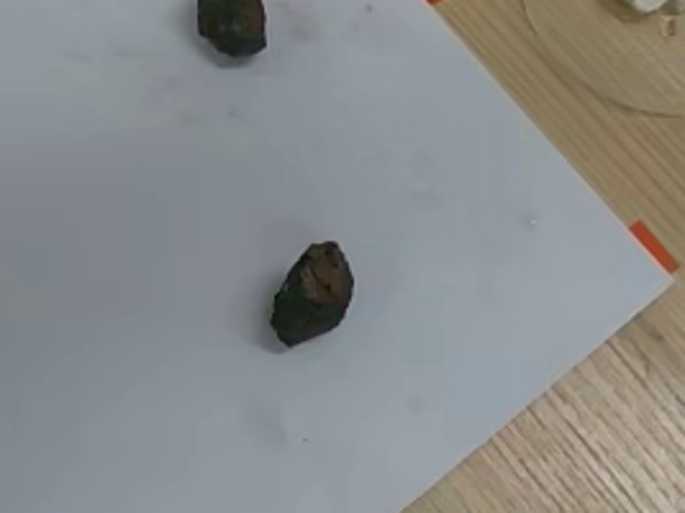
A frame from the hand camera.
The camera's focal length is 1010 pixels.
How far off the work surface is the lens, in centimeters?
26.6 centimeters.
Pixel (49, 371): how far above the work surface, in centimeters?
0.0 centimeters.
